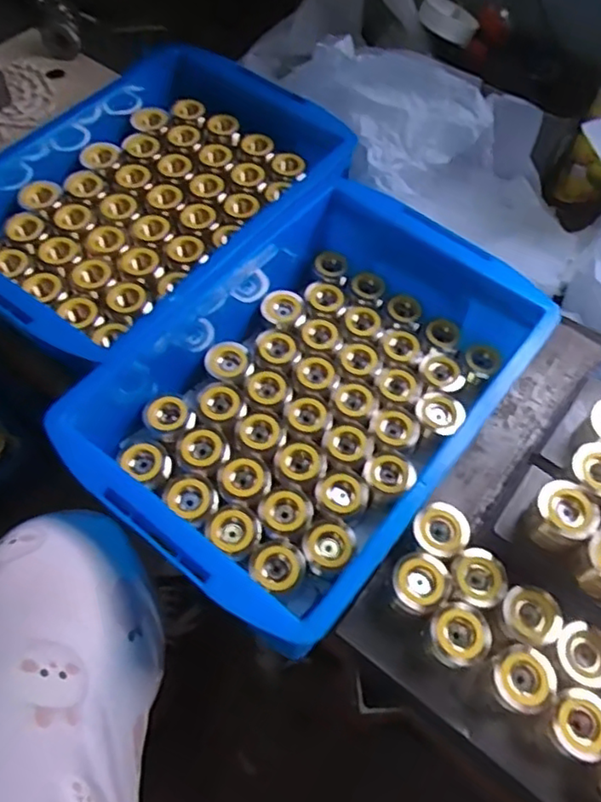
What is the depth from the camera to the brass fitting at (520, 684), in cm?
42.2
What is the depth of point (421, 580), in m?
0.432
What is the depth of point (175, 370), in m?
0.461
